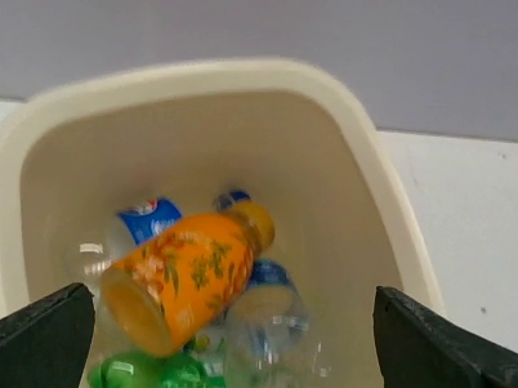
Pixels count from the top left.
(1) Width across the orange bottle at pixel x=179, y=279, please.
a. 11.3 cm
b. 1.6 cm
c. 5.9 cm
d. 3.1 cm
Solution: c
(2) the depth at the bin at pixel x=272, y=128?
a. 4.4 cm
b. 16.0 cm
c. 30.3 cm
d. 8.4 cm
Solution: c
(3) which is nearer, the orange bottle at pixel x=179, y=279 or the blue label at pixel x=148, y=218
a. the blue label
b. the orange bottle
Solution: b
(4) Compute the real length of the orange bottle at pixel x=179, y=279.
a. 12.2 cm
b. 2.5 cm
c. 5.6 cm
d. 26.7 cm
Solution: a
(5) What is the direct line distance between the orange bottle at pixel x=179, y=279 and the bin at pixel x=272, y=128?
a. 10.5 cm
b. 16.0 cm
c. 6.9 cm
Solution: a
